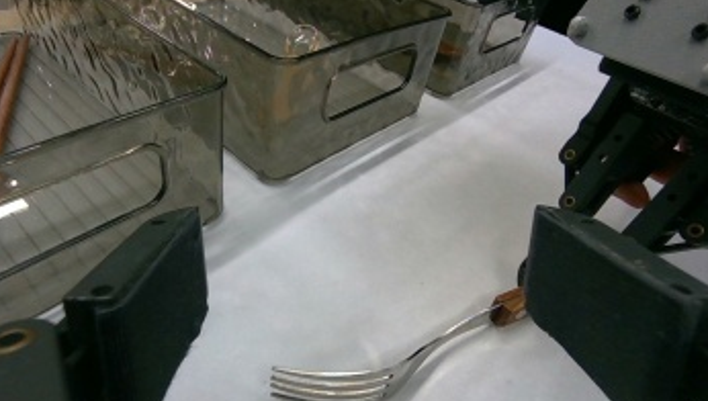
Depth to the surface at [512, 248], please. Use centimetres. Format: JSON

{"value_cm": 25}

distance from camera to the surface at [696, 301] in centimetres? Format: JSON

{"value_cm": 7}

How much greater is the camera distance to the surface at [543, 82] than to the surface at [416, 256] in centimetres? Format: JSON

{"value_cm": 20}

